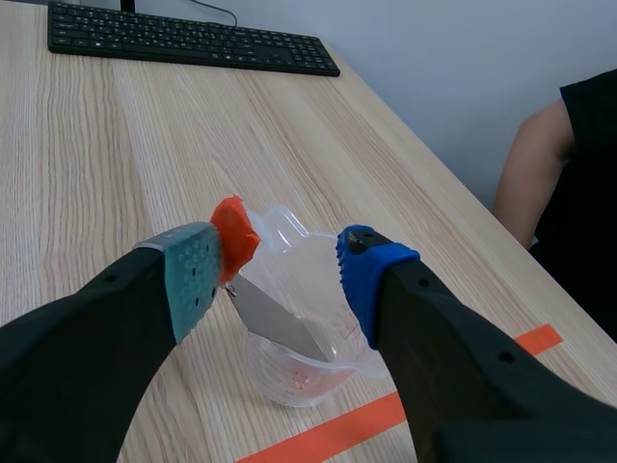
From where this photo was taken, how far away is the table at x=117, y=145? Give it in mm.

378 millimeters

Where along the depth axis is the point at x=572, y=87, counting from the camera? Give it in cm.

48.5 centimeters

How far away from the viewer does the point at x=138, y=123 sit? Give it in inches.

16.1 inches

